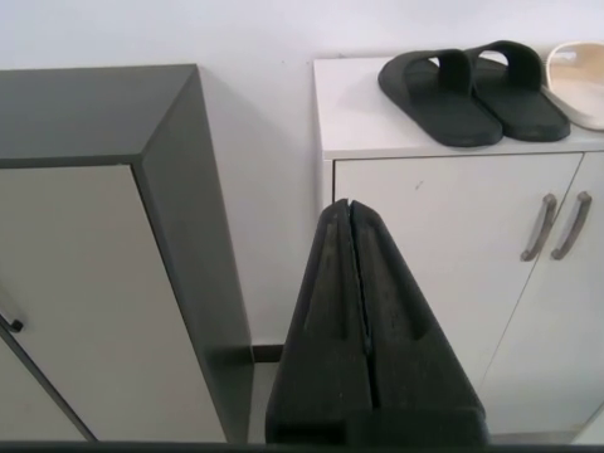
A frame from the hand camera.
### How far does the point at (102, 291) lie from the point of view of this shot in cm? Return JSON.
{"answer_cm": 52.4}

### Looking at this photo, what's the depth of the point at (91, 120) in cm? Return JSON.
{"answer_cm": 47.4}

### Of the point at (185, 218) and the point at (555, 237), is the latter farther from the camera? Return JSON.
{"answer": false}

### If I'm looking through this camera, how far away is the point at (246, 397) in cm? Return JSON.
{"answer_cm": 96.5}

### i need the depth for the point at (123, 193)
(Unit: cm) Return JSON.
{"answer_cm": 42.5}

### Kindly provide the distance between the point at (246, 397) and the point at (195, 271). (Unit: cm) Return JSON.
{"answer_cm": 50.9}

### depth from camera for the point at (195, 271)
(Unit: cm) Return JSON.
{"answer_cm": 58.6}

